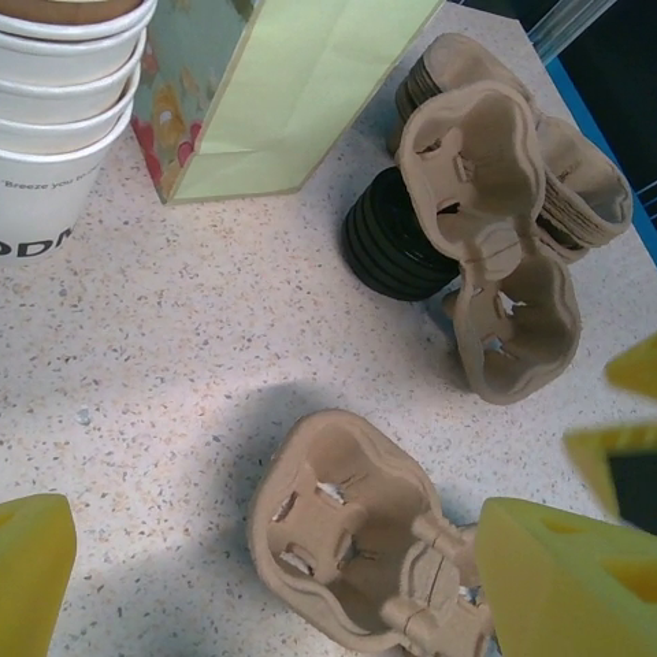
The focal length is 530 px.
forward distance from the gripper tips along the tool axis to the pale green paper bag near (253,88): 232 mm
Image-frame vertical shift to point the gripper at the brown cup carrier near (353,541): down
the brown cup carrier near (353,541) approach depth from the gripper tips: 152 mm
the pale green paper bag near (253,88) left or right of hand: left
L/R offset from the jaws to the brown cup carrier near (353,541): right: 46 mm
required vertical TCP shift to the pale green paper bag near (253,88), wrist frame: up: 58 mm
